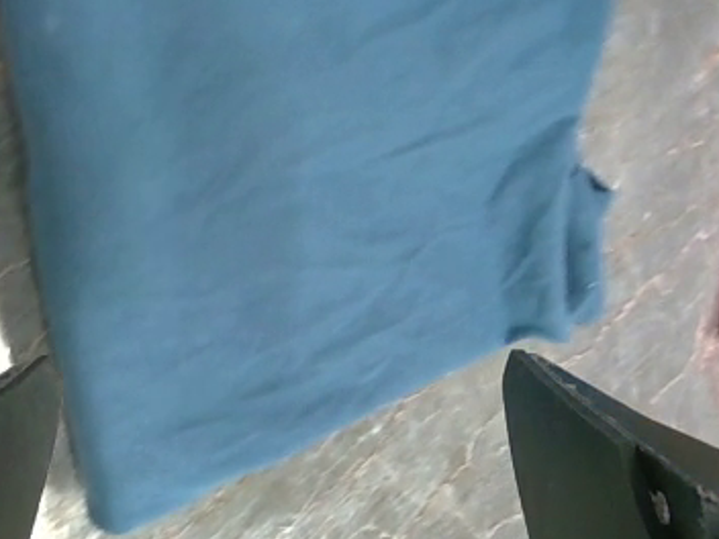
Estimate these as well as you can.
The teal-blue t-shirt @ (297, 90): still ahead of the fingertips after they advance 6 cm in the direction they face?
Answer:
yep
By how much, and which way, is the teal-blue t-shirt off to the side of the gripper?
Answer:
right by 0.5 cm
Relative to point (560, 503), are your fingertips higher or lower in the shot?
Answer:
higher
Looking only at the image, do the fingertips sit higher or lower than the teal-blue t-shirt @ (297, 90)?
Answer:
lower
